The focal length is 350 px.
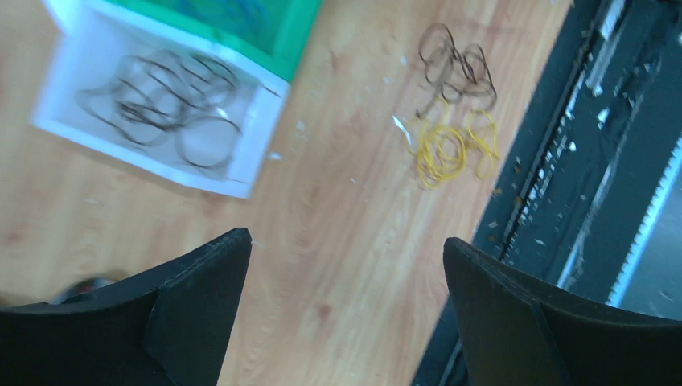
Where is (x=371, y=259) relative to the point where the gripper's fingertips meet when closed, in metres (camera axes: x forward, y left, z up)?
(0.219, -0.026, -0.048)

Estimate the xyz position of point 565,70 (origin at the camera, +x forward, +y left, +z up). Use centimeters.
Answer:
(36.0, -22.9, 13.2)

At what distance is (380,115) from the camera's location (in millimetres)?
362

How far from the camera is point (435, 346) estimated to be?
0.379m

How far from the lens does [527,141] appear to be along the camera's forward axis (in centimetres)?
36.6

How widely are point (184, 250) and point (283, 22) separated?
25.6 cm

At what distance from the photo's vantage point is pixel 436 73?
1.178 ft

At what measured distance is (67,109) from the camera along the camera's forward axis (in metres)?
0.301

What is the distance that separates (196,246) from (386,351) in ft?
0.764

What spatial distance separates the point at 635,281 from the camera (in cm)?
35.9

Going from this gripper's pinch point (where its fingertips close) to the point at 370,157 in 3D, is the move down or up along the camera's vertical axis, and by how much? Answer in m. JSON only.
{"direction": "up", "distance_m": 0.060}

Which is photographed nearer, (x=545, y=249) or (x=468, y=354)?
(x=468, y=354)

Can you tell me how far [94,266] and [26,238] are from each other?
8.1 cm

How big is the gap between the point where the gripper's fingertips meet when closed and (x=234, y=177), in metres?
0.207

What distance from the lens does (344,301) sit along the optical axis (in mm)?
371

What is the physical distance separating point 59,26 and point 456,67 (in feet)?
1.387

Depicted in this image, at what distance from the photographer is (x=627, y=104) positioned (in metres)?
0.354

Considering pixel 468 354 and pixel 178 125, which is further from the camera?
pixel 178 125

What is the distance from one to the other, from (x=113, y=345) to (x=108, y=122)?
12.53 inches

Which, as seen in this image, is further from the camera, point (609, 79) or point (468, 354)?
point (609, 79)

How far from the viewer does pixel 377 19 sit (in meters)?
0.358

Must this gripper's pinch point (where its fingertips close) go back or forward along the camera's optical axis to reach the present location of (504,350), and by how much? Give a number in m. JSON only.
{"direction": "back", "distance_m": 0.060}

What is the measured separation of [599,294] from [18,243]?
62.6 cm

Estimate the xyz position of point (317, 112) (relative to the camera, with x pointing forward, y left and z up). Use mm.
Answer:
(364, 31, 88)

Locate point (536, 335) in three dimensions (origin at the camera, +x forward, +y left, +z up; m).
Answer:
(0.075, -0.041, -0.030)
